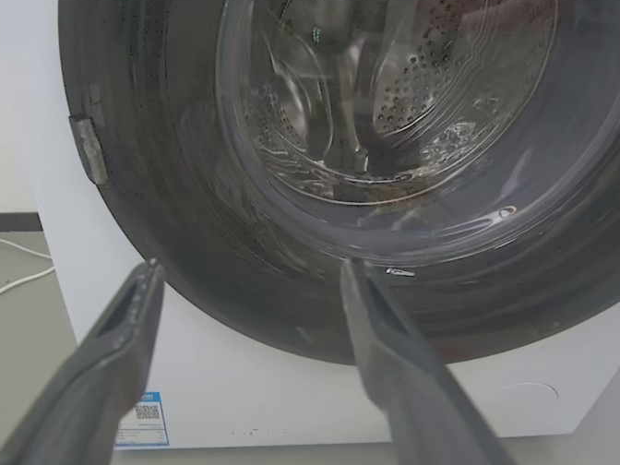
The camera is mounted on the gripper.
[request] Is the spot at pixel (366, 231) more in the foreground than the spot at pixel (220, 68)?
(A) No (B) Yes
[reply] A
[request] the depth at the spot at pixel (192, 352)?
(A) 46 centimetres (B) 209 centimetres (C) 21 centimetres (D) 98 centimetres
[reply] A
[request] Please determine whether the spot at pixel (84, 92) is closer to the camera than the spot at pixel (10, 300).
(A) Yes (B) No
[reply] A
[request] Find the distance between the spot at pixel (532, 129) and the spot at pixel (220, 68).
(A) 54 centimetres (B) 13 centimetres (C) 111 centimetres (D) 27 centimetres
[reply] D
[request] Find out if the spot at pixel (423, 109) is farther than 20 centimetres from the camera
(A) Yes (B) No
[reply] A
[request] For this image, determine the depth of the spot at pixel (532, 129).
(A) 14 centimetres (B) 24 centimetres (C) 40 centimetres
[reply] C
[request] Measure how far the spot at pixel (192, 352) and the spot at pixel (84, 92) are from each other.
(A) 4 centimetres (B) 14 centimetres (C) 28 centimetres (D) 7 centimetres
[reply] C
